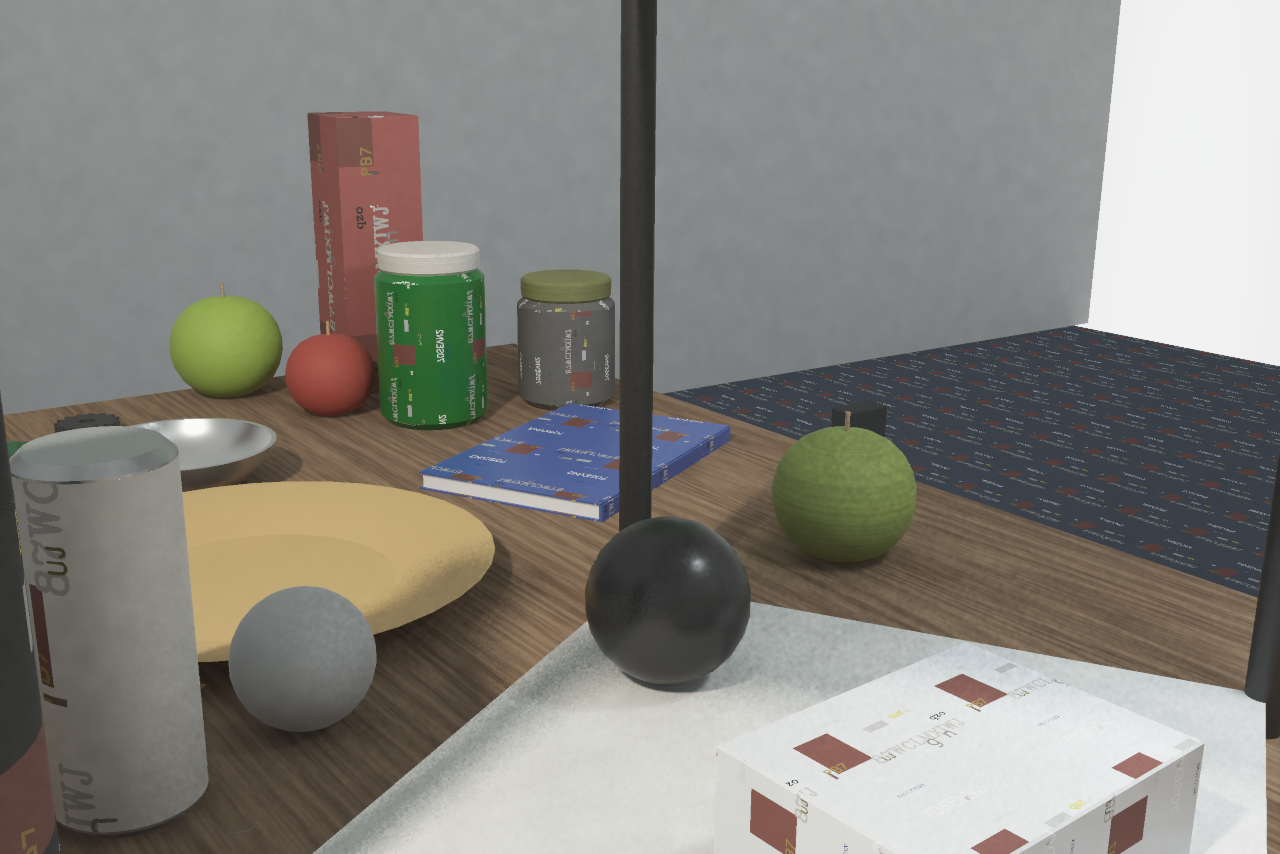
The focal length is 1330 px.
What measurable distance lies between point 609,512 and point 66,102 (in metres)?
2.872

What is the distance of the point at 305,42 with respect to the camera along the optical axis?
3.451 metres

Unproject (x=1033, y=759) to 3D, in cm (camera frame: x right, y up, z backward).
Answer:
(11.6, -9.8, -39.2)

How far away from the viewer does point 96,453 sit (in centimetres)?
42.9

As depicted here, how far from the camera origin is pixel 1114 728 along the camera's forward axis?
410 mm

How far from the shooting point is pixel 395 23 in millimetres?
3575

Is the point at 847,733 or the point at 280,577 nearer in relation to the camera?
the point at 847,733

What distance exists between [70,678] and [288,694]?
8.6cm

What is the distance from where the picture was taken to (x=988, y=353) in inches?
196.82

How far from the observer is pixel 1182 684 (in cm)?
53.7

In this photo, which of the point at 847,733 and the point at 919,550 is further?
the point at 919,550

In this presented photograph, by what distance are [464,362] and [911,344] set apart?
423.4 centimetres

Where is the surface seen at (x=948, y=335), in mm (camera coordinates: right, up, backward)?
(1187, 352, -5102)

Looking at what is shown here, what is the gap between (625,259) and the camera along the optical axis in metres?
0.589

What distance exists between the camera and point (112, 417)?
0.932 meters

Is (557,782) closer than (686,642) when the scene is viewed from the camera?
Yes

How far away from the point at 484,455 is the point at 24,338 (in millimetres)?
2778
